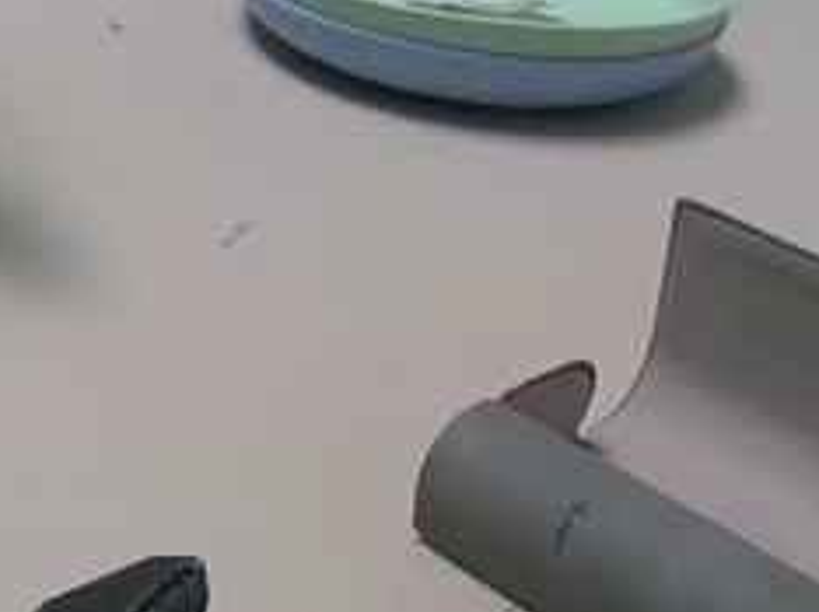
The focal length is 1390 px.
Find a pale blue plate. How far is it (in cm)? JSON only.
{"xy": [439, 71], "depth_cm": 45.2}
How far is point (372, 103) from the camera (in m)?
0.471
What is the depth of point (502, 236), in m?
0.399
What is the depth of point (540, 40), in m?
0.440
